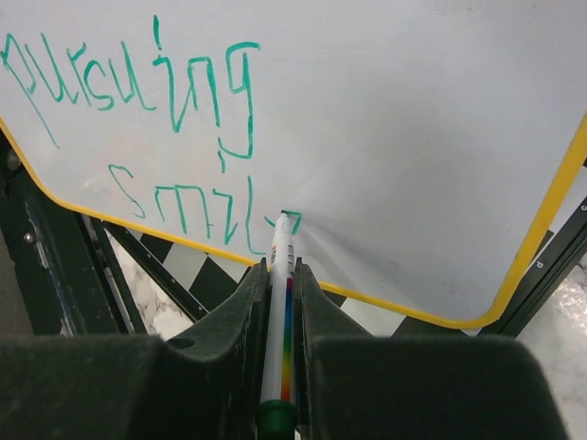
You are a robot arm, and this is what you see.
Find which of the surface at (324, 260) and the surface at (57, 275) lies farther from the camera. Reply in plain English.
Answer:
The surface at (57, 275) is further.
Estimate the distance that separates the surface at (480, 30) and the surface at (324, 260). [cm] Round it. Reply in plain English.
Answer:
Best guess: 14 centimetres.
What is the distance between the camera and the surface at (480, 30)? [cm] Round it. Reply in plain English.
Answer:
12 centimetres, roughly.
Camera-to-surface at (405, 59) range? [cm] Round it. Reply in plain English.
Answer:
Depth: 13 centimetres.
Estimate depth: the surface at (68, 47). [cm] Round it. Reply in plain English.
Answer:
About 20 centimetres from the camera.
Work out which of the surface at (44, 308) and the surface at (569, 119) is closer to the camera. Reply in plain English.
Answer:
The surface at (569, 119).
